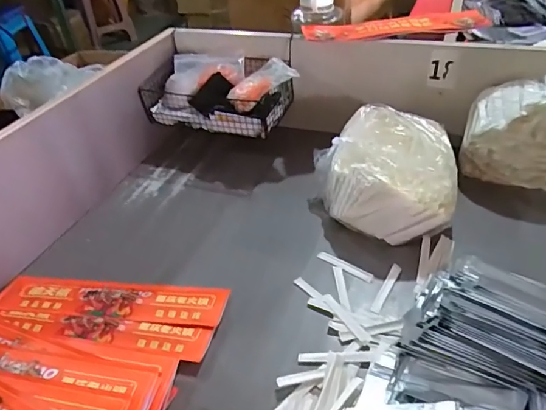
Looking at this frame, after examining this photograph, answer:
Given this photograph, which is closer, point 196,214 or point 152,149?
point 196,214

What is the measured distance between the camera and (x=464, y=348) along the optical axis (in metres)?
0.458

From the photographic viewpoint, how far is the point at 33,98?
95.5 centimetres

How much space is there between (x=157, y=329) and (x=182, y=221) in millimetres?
230

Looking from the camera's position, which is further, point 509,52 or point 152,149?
point 152,149

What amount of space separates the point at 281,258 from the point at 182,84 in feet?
1.412

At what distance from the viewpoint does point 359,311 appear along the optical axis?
0.601 meters

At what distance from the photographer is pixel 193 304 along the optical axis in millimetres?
620

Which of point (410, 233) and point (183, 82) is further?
point (183, 82)

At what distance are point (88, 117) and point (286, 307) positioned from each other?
0.440 m

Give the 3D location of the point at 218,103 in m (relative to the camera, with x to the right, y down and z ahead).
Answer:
(-0.101, -0.189, 0.841)

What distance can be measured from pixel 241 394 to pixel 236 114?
1.627 feet

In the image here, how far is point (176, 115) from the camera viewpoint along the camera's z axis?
2.930 feet

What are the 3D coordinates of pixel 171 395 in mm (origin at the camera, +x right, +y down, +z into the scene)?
(-119, 221, 527)

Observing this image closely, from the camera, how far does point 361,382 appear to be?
1.684 ft

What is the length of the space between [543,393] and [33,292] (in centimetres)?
64.7

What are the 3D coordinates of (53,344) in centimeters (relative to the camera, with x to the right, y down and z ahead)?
(-26.1, 16.6, 53.8)

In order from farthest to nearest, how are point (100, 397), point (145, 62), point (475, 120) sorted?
point (145, 62)
point (475, 120)
point (100, 397)

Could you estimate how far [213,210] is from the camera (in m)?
0.789

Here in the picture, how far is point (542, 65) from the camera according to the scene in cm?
76.2

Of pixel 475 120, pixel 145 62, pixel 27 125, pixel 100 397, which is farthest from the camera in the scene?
pixel 145 62

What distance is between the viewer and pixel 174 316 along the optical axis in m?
0.610

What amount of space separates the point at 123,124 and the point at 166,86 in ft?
0.412
